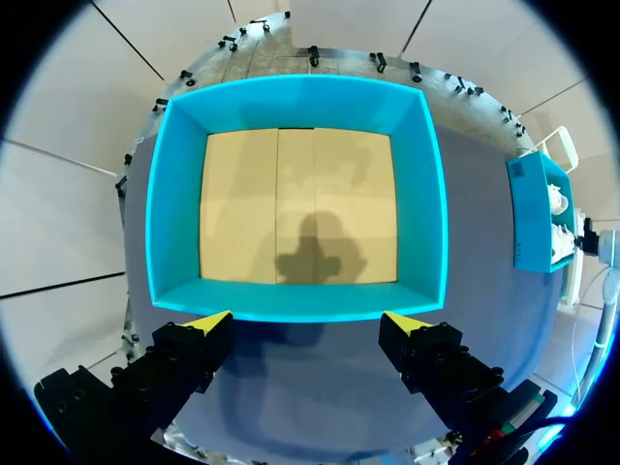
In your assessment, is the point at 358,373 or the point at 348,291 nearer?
the point at 348,291

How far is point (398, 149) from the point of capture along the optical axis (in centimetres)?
31.0

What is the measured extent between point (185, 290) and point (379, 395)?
17.84 inches

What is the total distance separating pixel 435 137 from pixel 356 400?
51.9 centimetres

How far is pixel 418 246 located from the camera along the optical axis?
0.265 metres

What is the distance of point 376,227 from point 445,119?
1530 millimetres

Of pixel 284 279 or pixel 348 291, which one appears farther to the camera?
pixel 284 279

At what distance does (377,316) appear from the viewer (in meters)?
0.204

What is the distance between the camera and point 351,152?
339 mm

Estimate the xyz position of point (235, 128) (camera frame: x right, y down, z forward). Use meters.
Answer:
(-0.136, -0.204, 0.329)

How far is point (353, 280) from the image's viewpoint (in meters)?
0.339

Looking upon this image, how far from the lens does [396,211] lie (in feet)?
1.117

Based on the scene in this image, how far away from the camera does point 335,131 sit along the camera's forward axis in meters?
0.338

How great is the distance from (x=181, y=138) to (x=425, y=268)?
414mm

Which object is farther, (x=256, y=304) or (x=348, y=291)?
(x=348, y=291)

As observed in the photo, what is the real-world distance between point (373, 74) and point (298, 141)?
1.430 meters

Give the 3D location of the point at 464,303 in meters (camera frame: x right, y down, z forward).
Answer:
(0.351, 0.150, 0.345)

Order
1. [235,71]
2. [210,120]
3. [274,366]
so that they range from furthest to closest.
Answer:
[235,71] > [274,366] > [210,120]

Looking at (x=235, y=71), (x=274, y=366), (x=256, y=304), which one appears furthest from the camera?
(x=235, y=71)

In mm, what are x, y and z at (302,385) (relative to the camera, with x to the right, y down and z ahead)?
(-12, 304, 343)

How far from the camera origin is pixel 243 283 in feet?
1.091

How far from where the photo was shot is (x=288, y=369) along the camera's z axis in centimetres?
34.2

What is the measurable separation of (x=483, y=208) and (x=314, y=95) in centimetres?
43.6
